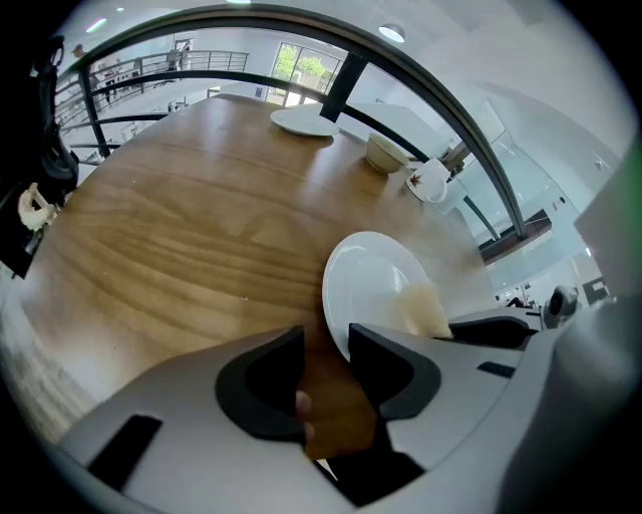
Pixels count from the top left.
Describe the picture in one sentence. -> A fisheye view over a gripper's dark-tipped jaws shows a wooden table with white plates, a bowl, a mug and a pale yellow sponge-like item, in a bright room with railings.
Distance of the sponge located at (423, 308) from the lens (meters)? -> 0.118
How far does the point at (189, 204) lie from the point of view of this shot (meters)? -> 0.111
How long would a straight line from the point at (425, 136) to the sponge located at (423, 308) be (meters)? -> 1.889
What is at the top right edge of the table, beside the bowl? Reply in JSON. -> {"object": "white mug"}
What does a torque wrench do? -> It tightens a bolt or nut to a chosen torque.
